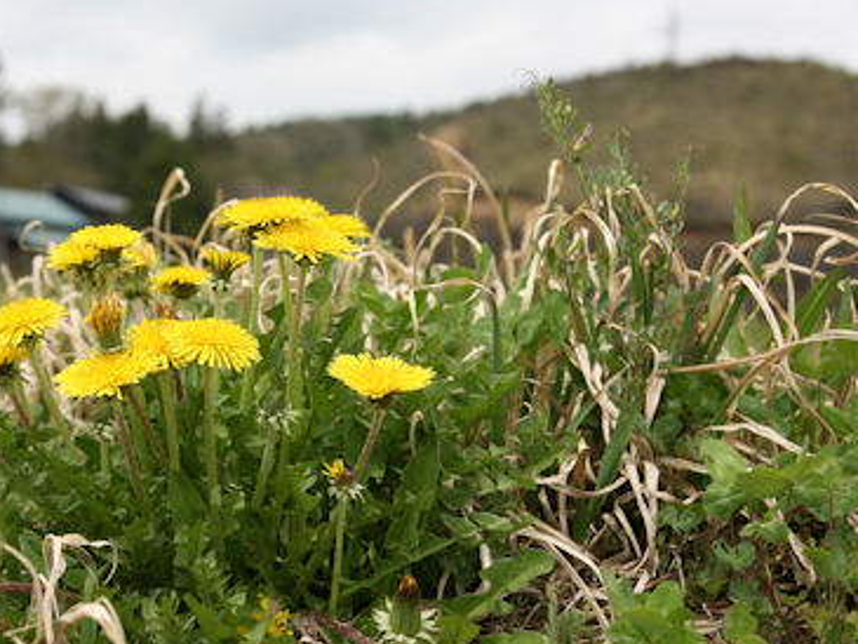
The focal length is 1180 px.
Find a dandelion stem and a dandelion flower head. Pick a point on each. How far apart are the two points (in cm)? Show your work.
Dandelion stem: at (344, 508), depth ≈ 42.9 cm
Dandelion flower head: at (266, 212), depth ≈ 43.3 cm
Gap in the image plane ≈ 11.1 cm
Depth gap = 43.3 − 42.9 = 0.4 cm
Straight-line distance = √(gap in the image plane² + depth gap²) = √(11.1² + 0.4²) = 11.1 cm
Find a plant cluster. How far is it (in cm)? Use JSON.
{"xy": [255, 461], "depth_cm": 44.1}
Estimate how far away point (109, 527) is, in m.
0.438
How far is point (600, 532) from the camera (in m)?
0.447
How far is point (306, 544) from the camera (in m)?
0.434
